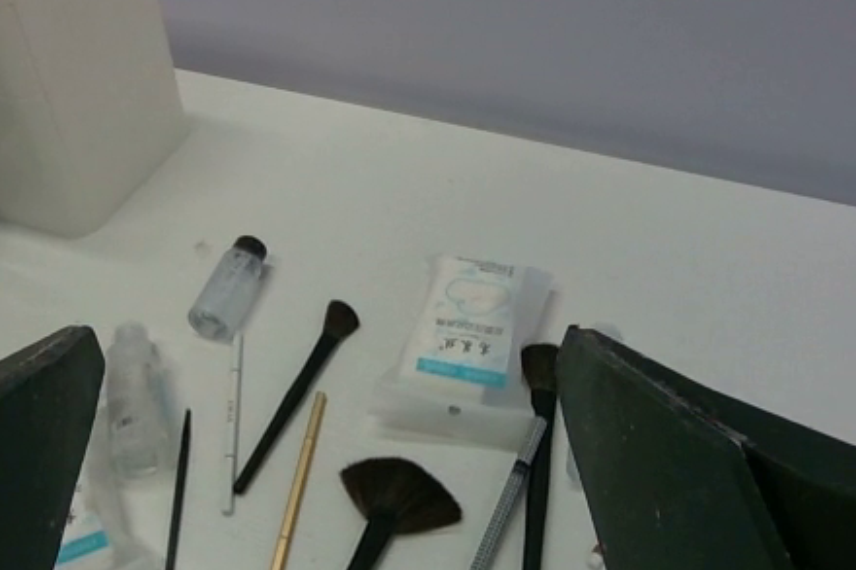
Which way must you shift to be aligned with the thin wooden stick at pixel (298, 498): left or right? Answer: left
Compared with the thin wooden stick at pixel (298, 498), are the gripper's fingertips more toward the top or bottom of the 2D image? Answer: top
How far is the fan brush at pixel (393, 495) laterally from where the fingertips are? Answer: 4.4 cm right
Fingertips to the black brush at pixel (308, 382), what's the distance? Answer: 42.3 cm
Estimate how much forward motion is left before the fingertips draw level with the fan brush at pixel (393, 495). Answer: 11.2 cm
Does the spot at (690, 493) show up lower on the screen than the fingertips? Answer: yes
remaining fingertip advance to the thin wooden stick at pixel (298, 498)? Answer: 11.3 cm
